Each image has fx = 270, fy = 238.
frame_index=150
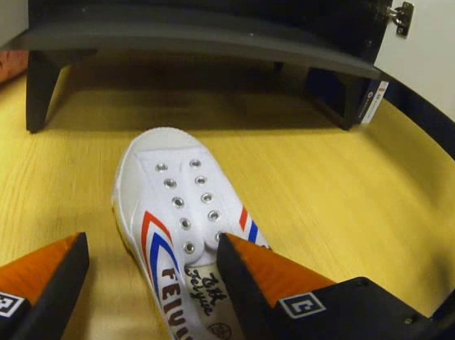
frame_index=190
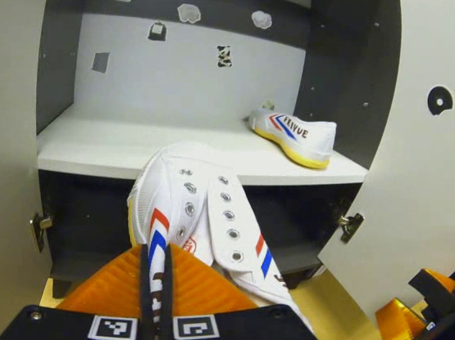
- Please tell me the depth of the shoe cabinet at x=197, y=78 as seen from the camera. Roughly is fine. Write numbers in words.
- Four hundred seventy-one millimetres.
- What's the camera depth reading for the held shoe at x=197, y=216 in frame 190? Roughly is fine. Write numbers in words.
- One hundred sixty-four millimetres.
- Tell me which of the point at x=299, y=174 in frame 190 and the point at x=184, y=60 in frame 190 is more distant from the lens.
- The point at x=184, y=60 in frame 190.
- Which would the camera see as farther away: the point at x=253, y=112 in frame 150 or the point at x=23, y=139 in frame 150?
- The point at x=253, y=112 in frame 150.
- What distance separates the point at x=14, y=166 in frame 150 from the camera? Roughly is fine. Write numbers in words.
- One hundred ninety-four millimetres.
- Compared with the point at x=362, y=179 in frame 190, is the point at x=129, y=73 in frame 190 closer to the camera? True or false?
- False.
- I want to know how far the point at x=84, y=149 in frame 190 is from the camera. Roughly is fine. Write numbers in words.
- Two hundred fifty-two millimetres.
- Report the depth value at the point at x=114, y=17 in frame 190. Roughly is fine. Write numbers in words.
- Three hundred fifty-eight millimetres.
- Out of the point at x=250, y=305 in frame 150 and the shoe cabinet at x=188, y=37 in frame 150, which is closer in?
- The point at x=250, y=305 in frame 150.
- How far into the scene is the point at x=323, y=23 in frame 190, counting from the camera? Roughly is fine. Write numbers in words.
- Four hundred forty-three millimetres.
